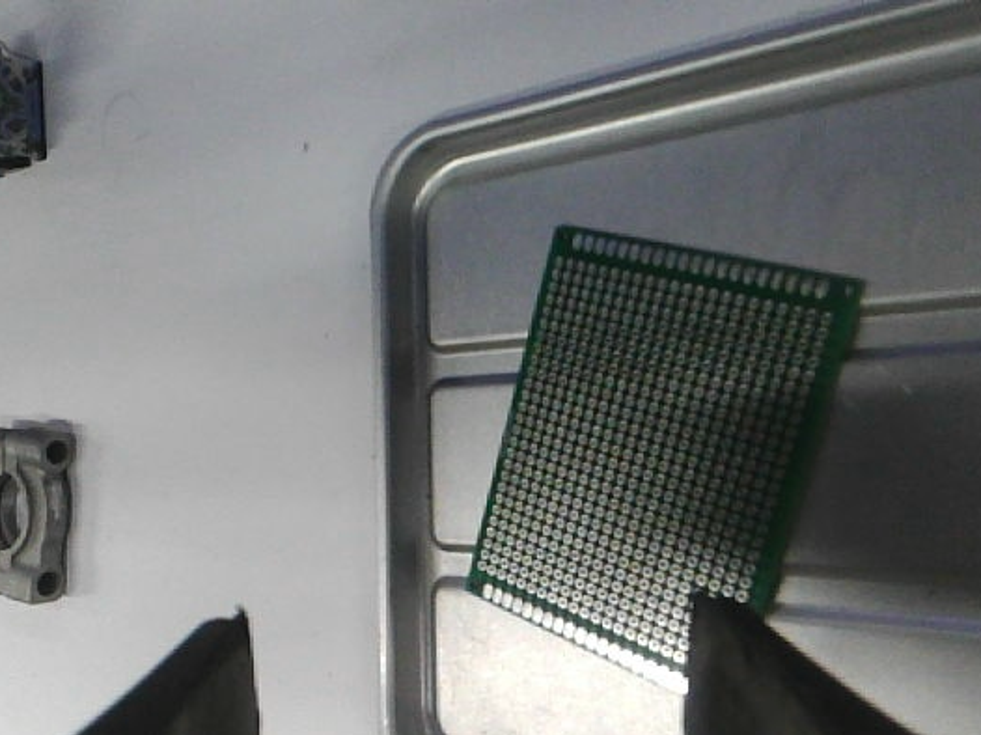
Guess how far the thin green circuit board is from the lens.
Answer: 17.2 cm
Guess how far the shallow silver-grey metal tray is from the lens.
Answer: 15.5 cm
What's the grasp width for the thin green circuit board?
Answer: 6.0 cm
